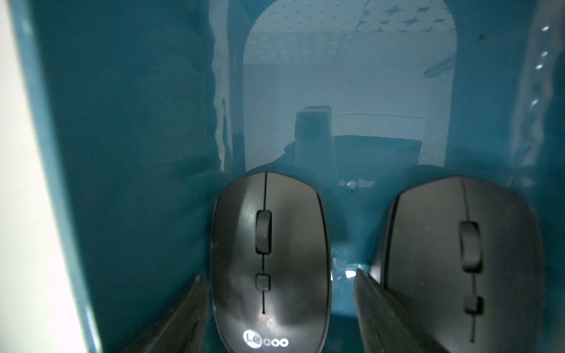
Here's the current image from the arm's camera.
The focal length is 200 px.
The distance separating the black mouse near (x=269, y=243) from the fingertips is 0.026 m.
